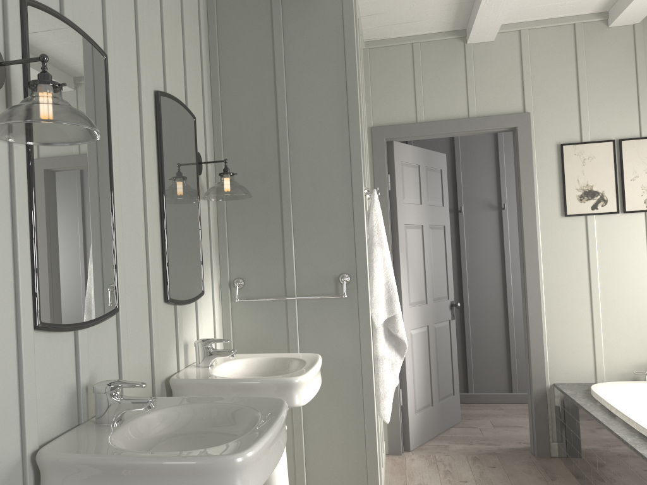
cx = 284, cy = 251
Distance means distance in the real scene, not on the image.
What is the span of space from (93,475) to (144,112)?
1.29 m

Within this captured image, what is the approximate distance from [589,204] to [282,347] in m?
2.17

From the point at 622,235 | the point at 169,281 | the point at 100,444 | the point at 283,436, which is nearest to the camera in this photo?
the point at 100,444

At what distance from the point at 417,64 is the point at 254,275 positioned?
1.91 meters

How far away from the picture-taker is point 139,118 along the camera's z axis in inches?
80.8

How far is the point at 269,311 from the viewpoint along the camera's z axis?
285 cm

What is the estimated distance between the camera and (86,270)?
161cm

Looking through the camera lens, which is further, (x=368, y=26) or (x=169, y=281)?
(x=368, y=26)

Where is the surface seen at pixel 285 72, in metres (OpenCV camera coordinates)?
(0.01, -0.91, 2.85)

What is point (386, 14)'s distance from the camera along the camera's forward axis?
133 inches

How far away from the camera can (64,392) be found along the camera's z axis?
1503mm

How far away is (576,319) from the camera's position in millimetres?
3520

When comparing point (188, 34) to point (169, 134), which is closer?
point (169, 134)

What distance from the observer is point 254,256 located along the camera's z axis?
2871 millimetres

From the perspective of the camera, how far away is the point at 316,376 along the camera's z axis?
2.25 meters

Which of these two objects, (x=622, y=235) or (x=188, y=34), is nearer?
(x=188, y=34)

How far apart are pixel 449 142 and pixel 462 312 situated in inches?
59.2

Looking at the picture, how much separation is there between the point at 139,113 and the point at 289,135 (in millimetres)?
969

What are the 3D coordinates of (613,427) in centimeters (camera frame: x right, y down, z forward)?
(156, 83, 264)

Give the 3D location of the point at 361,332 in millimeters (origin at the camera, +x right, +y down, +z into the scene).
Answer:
(378, 401, 2757)

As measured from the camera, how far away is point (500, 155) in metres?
4.84

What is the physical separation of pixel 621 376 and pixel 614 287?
550mm

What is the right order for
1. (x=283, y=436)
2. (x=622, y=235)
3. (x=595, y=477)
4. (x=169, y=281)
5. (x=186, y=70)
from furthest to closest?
1. (x=622, y=235)
2. (x=595, y=477)
3. (x=186, y=70)
4. (x=169, y=281)
5. (x=283, y=436)
